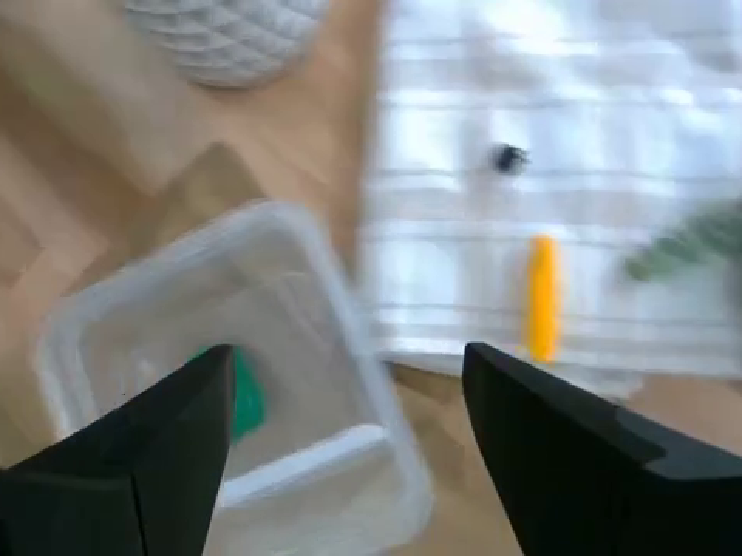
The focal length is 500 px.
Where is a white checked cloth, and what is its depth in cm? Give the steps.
Position in the image: (602, 84)
Edges: (365, 197), (727, 197)
Apparent size = 727 - 365 = 362 px
Actual size ≈ 19.0 cm
Distance from the camera = focal length × actual size / apparent size = 500 × 19.0 / 362 = 26.2 cm
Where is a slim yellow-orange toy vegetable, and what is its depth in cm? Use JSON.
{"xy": [543, 283], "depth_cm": 25.9}
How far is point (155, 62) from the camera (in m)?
0.348
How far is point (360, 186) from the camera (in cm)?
31.3
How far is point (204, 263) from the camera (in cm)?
28.0
